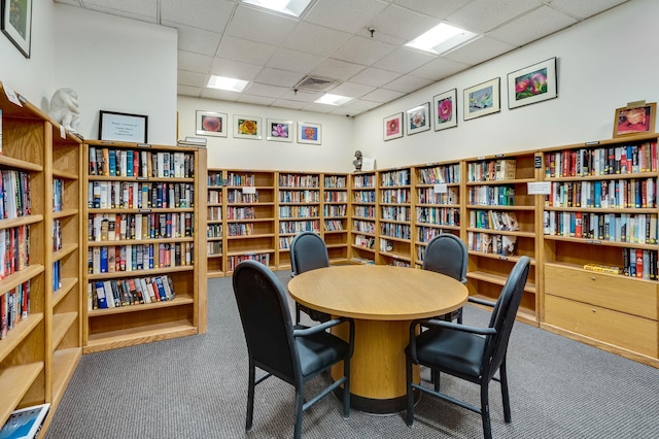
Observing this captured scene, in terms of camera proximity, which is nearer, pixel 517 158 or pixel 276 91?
pixel 517 158

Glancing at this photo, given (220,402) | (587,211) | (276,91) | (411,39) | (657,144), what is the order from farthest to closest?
(276,91) > (411,39) > (587,211) > (657,144) > (220,402)

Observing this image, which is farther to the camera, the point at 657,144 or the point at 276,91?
the point at 276,91

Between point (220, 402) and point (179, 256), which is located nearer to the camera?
point (220, 402)

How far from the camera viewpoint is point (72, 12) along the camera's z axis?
3.05 m

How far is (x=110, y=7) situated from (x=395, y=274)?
3503mm

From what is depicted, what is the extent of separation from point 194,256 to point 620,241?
3.84 meters

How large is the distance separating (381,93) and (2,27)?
465 cm

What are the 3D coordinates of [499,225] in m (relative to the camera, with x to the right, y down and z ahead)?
(2.00, 0.07, 3.93)

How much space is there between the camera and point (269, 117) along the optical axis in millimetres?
6227

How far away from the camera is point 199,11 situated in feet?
10.3

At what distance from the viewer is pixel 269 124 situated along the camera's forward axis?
6219 millimetres

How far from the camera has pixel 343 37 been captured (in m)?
3.71

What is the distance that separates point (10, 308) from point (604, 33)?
16.3 ft

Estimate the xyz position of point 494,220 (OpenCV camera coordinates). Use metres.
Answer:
(1.96, 0.01, 3.97)

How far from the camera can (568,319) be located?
125 inches

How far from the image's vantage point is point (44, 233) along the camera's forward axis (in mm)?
1865

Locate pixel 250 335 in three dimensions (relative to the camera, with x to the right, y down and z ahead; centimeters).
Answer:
(-42, 62, 178)

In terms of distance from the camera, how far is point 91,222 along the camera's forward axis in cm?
287

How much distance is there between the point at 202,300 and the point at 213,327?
37cm

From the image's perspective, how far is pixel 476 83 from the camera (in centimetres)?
440

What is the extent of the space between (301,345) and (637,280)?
281 cm

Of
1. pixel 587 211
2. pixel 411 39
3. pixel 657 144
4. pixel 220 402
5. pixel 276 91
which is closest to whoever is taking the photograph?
pixel 220 402
